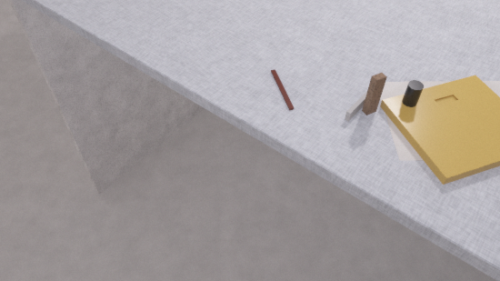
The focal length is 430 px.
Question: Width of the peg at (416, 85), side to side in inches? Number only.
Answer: 1

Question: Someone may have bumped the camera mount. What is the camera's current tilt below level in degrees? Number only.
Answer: 49

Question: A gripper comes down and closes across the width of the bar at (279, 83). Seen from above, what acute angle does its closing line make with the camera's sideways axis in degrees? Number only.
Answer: 16

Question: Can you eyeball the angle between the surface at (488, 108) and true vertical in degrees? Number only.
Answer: 90

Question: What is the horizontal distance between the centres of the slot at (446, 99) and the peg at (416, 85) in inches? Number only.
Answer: 3

